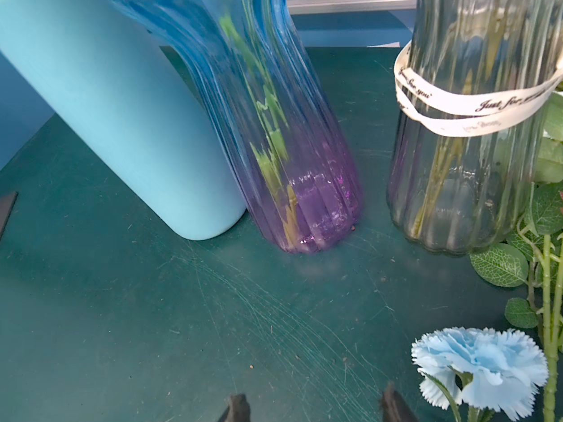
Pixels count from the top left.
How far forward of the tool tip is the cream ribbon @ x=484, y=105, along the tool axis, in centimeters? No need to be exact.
10 cm
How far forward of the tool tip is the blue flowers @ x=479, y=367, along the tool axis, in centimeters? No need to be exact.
6 cm
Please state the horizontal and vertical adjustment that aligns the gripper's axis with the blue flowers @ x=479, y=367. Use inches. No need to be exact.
Right by 4 in; down by 2 in
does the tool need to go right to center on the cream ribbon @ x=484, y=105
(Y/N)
Y
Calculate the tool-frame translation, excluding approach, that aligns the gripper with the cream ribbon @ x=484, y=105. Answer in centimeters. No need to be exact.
Right by 9 cm; up by 8 cm
